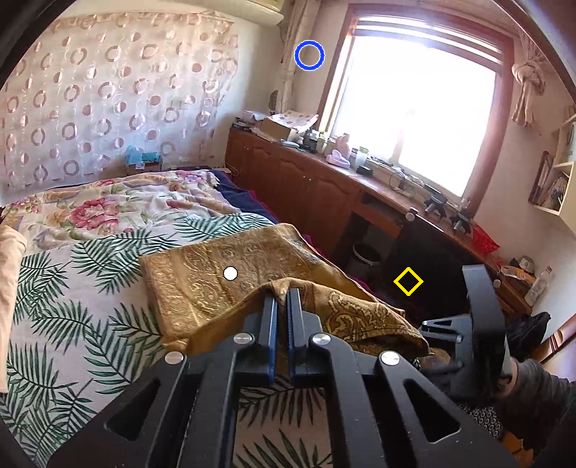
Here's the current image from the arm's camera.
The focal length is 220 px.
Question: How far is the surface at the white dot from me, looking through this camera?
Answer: 305 millimeters

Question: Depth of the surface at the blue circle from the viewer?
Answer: 1482 millimeters

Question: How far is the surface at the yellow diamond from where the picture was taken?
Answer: 758 millimeters

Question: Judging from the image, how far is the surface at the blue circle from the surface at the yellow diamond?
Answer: 2016 millimeters

